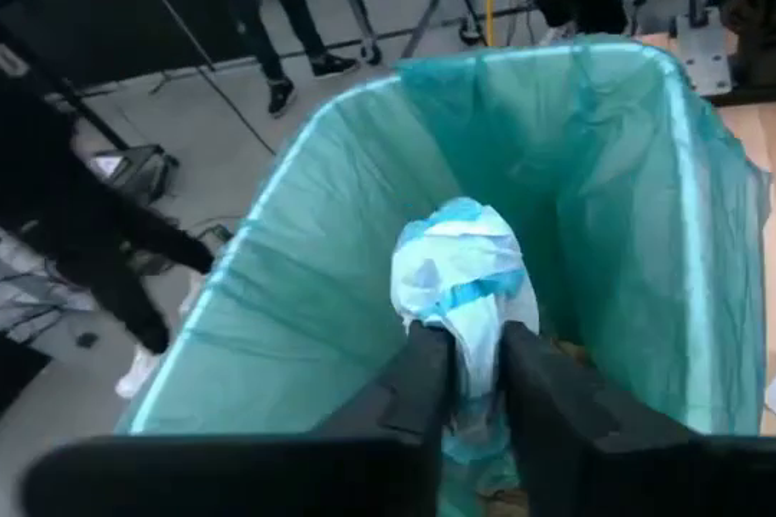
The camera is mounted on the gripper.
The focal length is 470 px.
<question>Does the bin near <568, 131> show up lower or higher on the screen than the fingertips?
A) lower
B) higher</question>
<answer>B</answer>
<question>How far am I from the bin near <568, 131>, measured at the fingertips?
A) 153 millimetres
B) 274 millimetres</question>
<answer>A</answer>
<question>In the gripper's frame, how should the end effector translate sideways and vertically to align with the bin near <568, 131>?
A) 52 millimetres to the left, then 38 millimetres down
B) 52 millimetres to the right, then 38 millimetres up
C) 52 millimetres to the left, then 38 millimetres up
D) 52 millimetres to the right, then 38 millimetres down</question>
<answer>B</answer>
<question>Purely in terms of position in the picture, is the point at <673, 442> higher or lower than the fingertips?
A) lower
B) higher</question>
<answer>A</answer>
